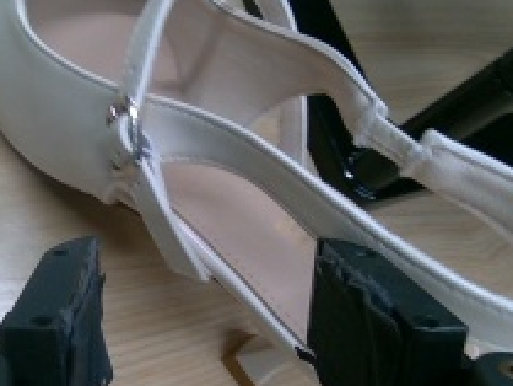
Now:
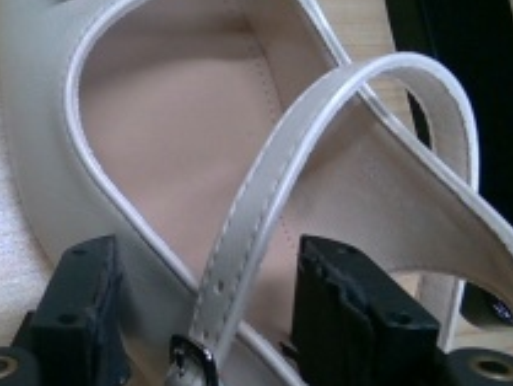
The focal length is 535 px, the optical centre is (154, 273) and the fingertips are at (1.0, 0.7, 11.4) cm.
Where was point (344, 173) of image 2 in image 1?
[217, 65]
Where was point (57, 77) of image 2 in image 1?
out of view
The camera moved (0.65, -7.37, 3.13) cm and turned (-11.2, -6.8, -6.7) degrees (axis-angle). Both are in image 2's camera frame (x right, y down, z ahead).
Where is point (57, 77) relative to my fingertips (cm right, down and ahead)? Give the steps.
Match in image 1: out of view, so can't triangulate
Depth by eye ≈ 10.2 cm
Right of the camera = (x − centre x) × depth ÷ focal length = (57 − 154) × 10.2 ÷ 535 = -1.8 cm
Down from the camera = (y − centre y) × depth ÷ focal length = (77 − 273) × 10.2 ÷ 535 = -3.7 cm
From the fingertips = (right, down, depth) − fingertips = (-1.8, -3.7, 10.2) − (1.0, 0.7, 11.4) = (-2.8, -4.4, -1.2) cm
Between the fingers? no
